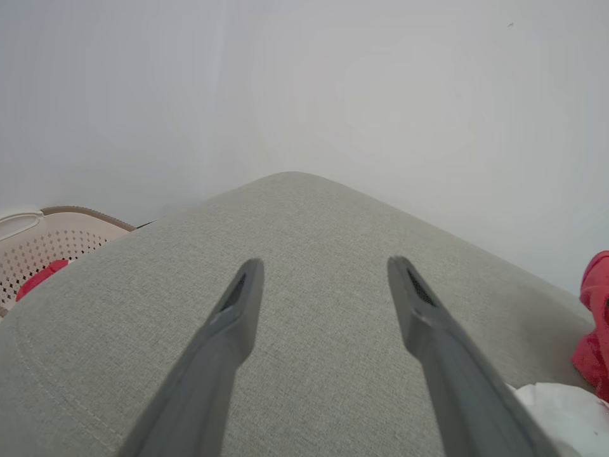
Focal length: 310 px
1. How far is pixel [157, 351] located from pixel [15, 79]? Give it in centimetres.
About 51.3 cm apart.
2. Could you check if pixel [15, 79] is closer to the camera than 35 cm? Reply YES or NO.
NO.
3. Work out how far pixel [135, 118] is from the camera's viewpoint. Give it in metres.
Roughly 0.675 m from the viewpoint.
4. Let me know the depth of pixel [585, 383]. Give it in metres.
Depth: 0.272 m.
